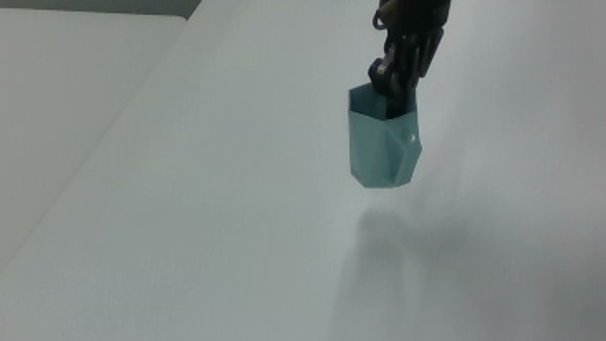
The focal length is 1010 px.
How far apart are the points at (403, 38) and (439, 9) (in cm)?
4.8
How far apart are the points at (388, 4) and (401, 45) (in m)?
0.05
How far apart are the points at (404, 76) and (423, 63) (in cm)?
2.8
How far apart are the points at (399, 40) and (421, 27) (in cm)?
2.7
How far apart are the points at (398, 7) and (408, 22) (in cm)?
1.9
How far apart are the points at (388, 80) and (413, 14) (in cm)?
7.6
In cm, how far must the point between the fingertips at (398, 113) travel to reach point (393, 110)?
1.9
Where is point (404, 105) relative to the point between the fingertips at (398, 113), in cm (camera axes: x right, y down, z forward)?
0.2, -0.7, -2.3
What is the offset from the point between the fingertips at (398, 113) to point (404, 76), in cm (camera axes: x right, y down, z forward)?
-0.5, -3.4, -5.5
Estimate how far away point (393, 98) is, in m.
1.16
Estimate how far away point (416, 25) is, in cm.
106.5
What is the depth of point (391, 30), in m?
1.08
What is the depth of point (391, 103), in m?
1.16
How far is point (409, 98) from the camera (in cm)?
116.4
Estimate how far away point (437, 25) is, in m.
1.07
